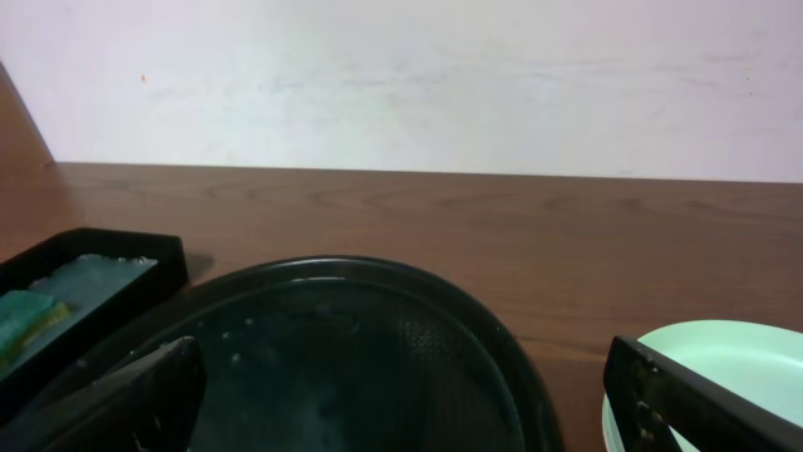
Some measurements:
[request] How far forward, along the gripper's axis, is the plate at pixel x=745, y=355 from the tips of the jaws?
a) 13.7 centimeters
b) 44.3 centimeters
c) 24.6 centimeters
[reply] a
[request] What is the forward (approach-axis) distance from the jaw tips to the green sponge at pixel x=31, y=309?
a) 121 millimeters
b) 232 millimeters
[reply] b
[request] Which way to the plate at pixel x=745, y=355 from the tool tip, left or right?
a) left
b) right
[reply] b
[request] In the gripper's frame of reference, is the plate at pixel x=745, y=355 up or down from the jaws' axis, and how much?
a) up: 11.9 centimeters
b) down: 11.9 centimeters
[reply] b
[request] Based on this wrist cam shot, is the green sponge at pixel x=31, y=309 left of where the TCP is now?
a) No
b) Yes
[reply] b
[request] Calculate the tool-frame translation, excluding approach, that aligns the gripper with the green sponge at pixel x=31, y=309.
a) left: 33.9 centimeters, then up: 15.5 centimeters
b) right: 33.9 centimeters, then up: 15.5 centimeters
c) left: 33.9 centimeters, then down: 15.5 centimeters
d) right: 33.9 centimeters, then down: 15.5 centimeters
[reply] c
